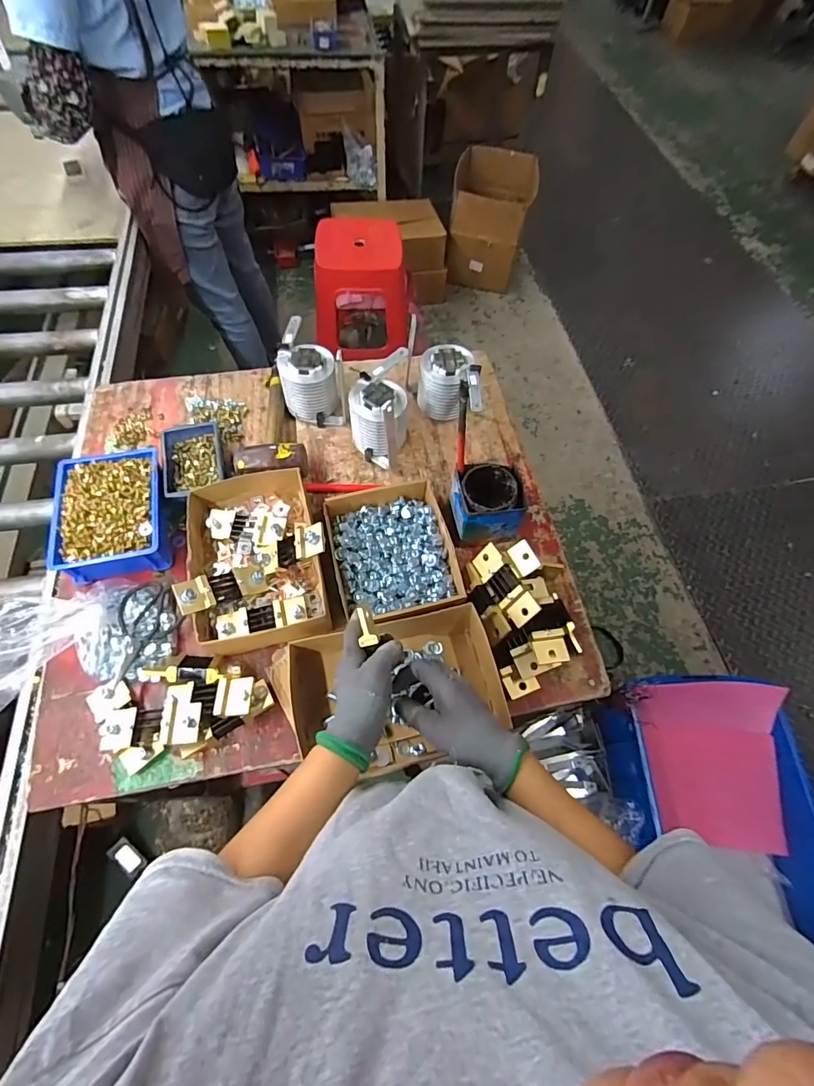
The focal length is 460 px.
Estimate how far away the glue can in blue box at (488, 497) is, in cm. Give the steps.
Opposite edges: (487, 462), (487, 539)
Actual size ≈ 12.2 cm
Size in the image = 539 - 462 = 77 px
Depth = focal length × actual size / size in the image = 460 × 12.2 / 77 = 72.9 cm
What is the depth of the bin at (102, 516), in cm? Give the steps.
Opposite edges: (107, 455), (107, 579)
Actual size ≈ 19.6 cm
Size in the image = 579 - 455 = 124 px
Depth = focal length × actual size / size in the image = 460 × 19.6 / 124 = 72.7 cm
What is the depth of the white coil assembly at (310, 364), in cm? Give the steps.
Opposite edges: (297, 315), (319, 427)
Actual size ≈ 21.1 cm
Size in the image = √((319 - 297)² + (427 - 315)²) = 114 px
Depth = focal length × actual size / size in the image = 460 × 21.1 / 114 = 85.1 cm
